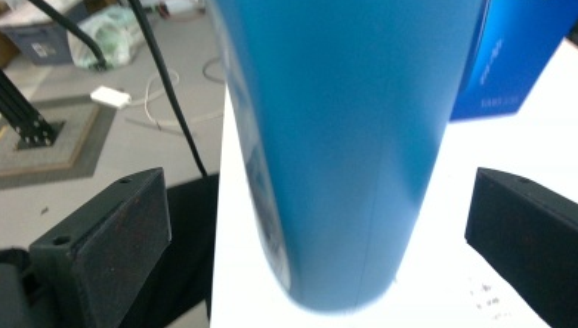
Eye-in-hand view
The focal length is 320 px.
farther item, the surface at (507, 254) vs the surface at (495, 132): surface at (495, 132)
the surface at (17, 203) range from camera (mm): 1244
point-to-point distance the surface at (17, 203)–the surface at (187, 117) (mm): 748
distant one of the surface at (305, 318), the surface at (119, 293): surface at (305, 318)
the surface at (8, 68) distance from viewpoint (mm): 1994
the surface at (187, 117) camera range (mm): 1525
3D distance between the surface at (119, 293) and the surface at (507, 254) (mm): 93
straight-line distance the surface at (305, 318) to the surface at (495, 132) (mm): 323
